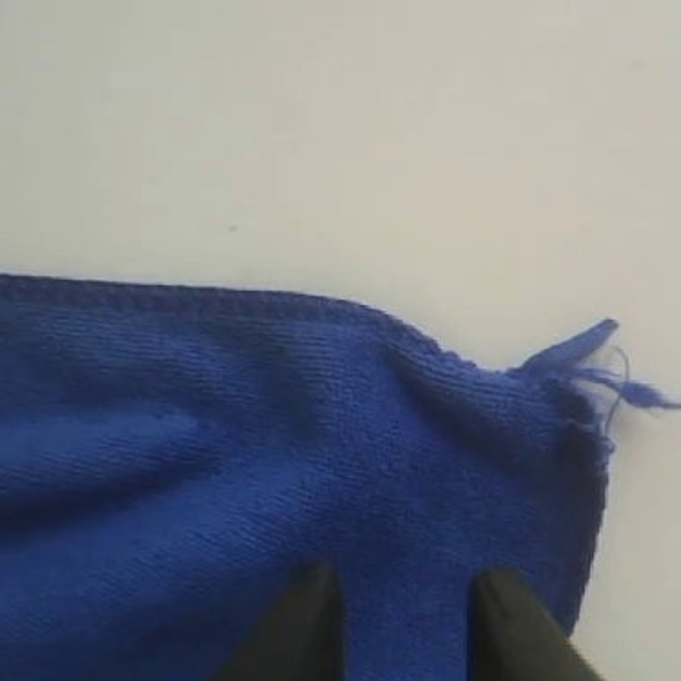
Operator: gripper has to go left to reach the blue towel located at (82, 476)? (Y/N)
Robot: Y
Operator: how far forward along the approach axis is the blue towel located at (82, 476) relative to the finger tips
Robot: ~7.0 cm
